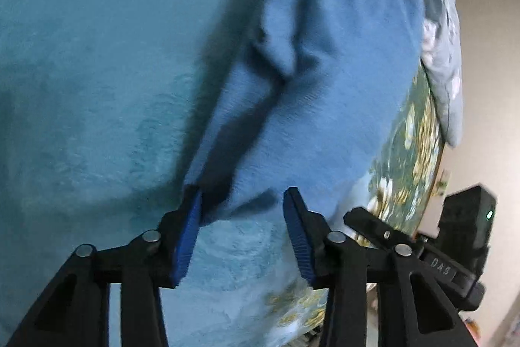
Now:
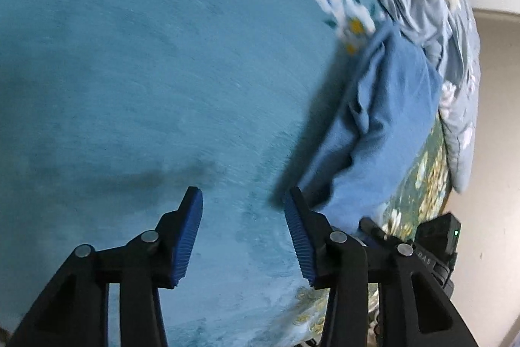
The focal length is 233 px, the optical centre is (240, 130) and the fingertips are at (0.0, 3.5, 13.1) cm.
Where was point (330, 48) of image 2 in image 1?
out of view
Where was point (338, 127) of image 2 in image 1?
[241, 74]
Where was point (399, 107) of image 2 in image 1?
[350, 29]
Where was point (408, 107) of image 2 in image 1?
[370, 29]
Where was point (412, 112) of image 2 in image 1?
[378, 37]
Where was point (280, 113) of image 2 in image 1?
[152, 66]
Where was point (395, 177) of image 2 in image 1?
[371, 139]
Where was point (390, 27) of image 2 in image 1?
out of view
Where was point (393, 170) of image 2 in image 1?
[362, 129]
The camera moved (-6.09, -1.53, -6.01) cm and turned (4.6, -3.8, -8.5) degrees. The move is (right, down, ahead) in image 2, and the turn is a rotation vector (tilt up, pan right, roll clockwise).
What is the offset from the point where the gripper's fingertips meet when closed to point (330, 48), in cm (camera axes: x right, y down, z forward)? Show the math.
Same point in image 1: out of view, so can't triangulate
Estimated depth ≈ 18.3 cm
Right of the camera ≈ 7.9 cm
Down from the camera ≈ -7.2 cm
From the fingertips = (right, down, depth) - fingertips = (7.9, -7.2, 18.3) - (0.0, 3.5, 13.1) = (7.9, -10.7, 5.2) cm
Would closing now pinch that exact spot? no
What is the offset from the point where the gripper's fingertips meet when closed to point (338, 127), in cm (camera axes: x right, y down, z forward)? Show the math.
Same point in image 1: (241, 74)
Lens distortion: too large to triangulate
Estimated depth ≈ 17.5 cm
Right of the camera ≈ 7.9 cm
Down from the camera ≈ -0.3 cm
From the fingertips = (right, down, depth) - fingertips = (7.9, -0.3, 17.5) - (0.0, 3.5, 13.1) = (7.9, -3.8, 4.4) cm
Would closing now pinch that exact spot? no
